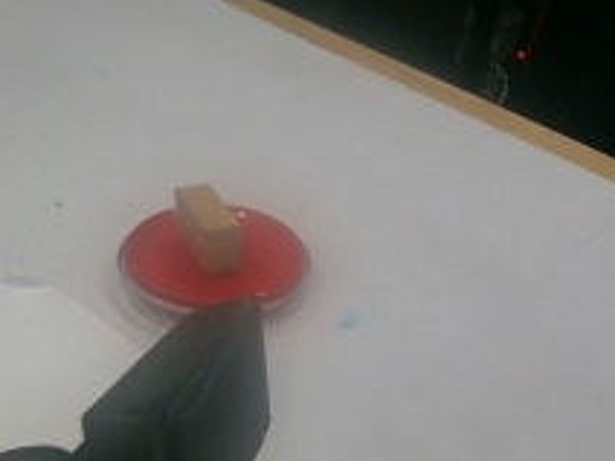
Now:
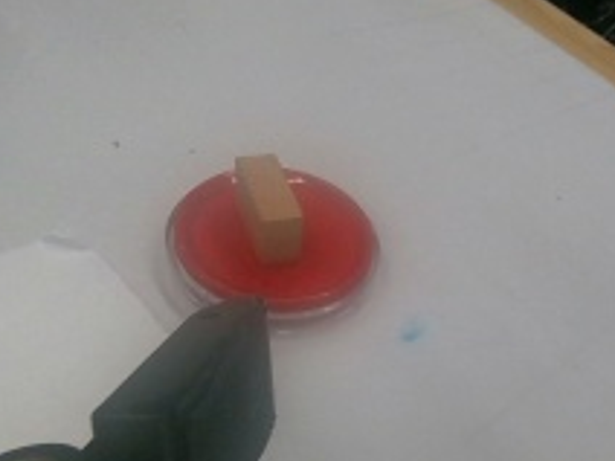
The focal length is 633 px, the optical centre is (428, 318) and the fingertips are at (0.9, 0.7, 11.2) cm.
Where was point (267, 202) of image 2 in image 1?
[209, 217]
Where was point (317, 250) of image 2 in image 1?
[256, 260]
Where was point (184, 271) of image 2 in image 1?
[140, 290]
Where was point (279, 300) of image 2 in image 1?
[230, 300]
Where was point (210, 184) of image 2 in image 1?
[153, 219]
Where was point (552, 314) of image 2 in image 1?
[468, 298]
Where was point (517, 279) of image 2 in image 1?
[434, 274]
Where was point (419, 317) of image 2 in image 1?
[353, 310]
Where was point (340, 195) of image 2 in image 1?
[271, 220]
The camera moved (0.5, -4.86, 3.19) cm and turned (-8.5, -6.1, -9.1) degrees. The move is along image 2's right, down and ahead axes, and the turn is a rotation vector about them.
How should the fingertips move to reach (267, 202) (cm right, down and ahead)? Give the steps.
Match in image 1: (209, 217)
Lens distortion: small
With the camera's turn undone = (209, 217) rotated by (8.5, 6.1, 9.1) degrees = (301, 94)
Shift in y = 94 - 202 = -108 px
Pixels from centre = 94 - 318 = -224 px
Depth = (focal length × move down - pixels from centre × move ahead) / shift = (633 × (-4.86) - (-224) × 3.19) / (-108) = (-3076.38 - (-714.56)) / (-108) = -2361.82 / (-108) = 21.9 cm
Right of the camera = (x - centre x) × depth / focal length = (267 - 428) × 21.9 / 633 = -5.6 cm
Down from the camera = (y - centre y) × depth / focal length = (202 - 318) × 21.9 / 633 = -4.0 cm
From the fingertips = (right, down, depth) - fingertips = (-5.6, -4.0, 21.9) - (0.9, 0.7, 11.2) = (-6.5, -4.7, 10.7) cm
Is that point where the fingertips would close? no
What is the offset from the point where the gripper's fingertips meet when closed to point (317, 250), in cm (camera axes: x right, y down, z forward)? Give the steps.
Match in image 1: (256, 260)
Lens distortion: small
With the camera's turn undone = (256, 260) rotated by (8.5, 6.1, 9.1) degrees = (341, 144)
Shift in y = 144 - 250 = -106 px
Pixels from centre = 144 - 318 = -174 px
Depth = (focal length × move down - pixels from centre × move ahead) / shift = (633 × (-4.86) - (-174) × 3.19) / (-106) = (-3076.38 - (-555.06)) / (-106) = -2521.32 / (-106) = 23.8 cm
Right of the camera = (x - centre x) × depth / focal length = (317 - 428) × 23.8 / 633 = -4.2 cm
Down from the camera = (y - centre y) × depth / focal length = (250 - 318) × 23.8 / 633 = -2.6 cm
From the fingertips = (right, down, depth) - fingertips = (-4.2, -2.6, 23.8) - (0.9, 0.7, 11.2) = (-5.1, -3.3, 12.6) cm
Is that point where the fingertips would close? no
